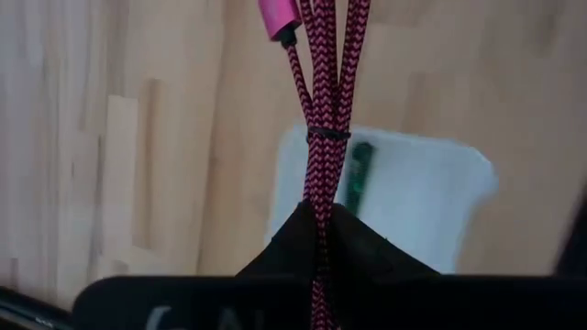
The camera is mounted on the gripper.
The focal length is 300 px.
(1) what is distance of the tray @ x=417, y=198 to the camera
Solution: approx. 0.278 metres
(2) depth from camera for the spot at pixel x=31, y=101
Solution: approx. 0.344 metres
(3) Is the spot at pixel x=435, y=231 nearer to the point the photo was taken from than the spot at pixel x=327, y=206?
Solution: no
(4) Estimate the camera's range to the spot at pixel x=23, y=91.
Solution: approx. 0.344 metres
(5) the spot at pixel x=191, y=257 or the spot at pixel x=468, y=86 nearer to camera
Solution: the spot at pixel x=468, y=86
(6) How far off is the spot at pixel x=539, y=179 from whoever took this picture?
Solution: approx. 0.255 metres
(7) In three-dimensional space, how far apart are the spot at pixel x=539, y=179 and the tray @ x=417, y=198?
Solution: approx. 0.102 metres
